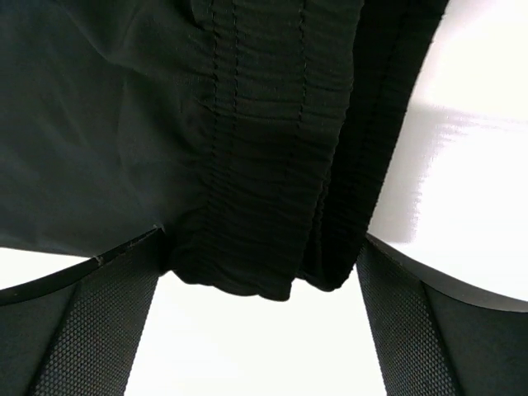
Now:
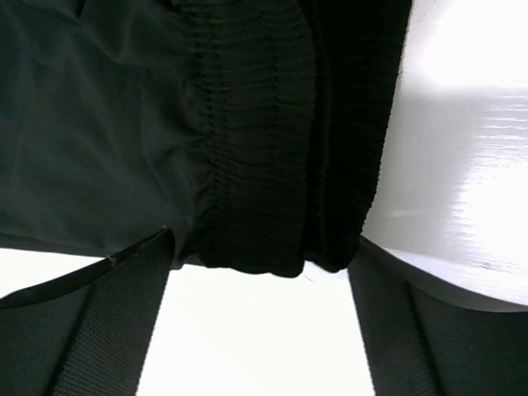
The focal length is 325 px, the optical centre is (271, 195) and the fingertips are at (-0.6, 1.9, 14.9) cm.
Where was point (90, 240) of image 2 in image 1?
[20, 234]
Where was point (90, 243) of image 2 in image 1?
[20, 237]
